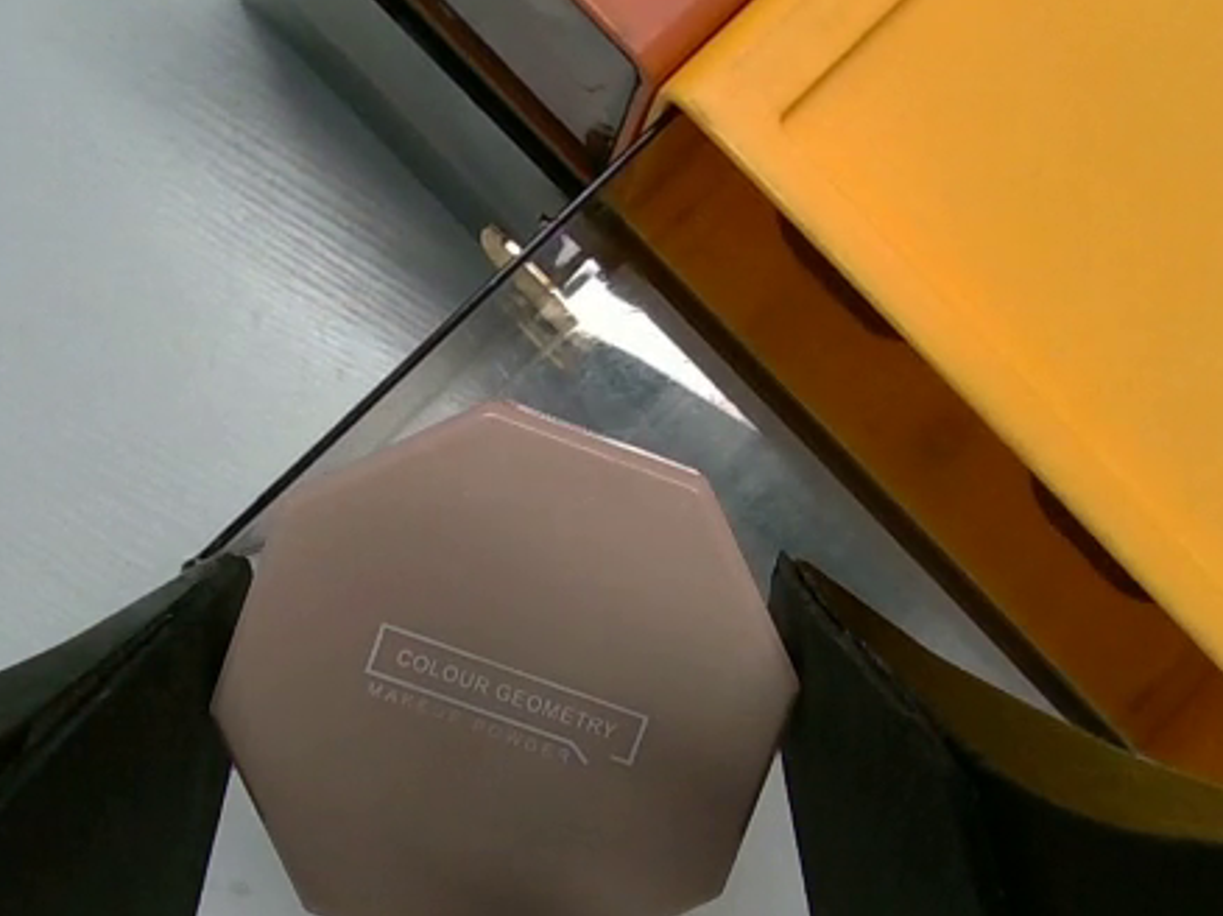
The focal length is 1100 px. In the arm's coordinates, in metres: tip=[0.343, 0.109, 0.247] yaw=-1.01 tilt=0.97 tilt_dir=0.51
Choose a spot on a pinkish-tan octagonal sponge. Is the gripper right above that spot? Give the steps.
Pinkish-tan octagonal sponge: pixel (506, 691)
Where the gripper would land: (512, 585)
Offset right in the image ≈ -0.001 m
Offset up in the image ≈ -0.011 m
Image right, in the arm's axes = (cos(yaw), sin(yaw)) = (cos(-1.01), sin(-1.01)) = (0.532, -0.847)
Image up, in the arm's axes = (-sin(yaw), cos(yaw)) = (0.847, 0.532)
Move = offset right × image right + offset up × image up = -0.001 × (0.532, -0.847) + (-0.011) × (0.847, 0.532) = (-0.010, -0.005) m
New position = tip + move = (0.343, 0.109) + (-0.010, -0.005) = (0.333, 0.104) m
Length of the move = √((-0.010)² + (-0.005)²) = 0.011 m
Lined up (within 0.02 m)? 0.011 < 0.02, so yes
